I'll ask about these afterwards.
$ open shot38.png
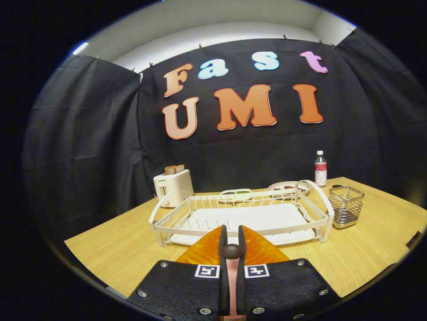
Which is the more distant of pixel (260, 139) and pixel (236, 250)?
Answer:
Pixel (260, 139).
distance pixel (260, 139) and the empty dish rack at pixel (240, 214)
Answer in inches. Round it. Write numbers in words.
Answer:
Twenty-one inches.
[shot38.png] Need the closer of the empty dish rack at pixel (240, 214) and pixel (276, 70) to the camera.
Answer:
The empty dish rack at pixel (240, 214).
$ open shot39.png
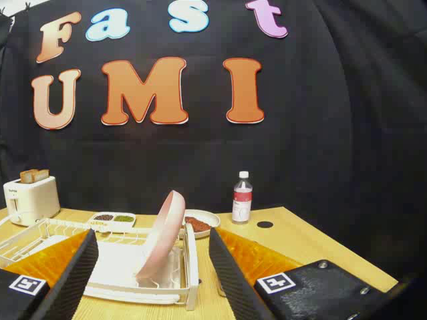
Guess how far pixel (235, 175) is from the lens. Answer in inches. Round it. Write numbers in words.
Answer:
Thirty-four inches.
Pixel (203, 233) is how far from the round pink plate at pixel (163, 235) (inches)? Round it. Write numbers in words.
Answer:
Thirteen inches.
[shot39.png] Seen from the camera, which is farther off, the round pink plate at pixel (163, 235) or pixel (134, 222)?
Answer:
Pixel (134, 222).
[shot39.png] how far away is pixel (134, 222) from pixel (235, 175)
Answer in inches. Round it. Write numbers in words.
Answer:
Seventeen inches.
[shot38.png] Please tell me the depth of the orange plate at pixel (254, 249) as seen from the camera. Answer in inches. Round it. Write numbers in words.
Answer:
Three inches.
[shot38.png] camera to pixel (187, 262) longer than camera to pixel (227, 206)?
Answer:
No.
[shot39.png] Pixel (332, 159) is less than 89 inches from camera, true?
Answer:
Yes.
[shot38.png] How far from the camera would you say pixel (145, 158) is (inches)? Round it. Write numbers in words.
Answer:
Forty inches.
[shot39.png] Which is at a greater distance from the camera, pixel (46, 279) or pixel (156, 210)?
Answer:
Pixel (156, 210).
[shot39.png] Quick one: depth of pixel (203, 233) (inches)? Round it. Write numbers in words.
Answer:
Twenty-four inches.
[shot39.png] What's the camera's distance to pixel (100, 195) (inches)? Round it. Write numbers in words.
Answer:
Thirty-two inches.
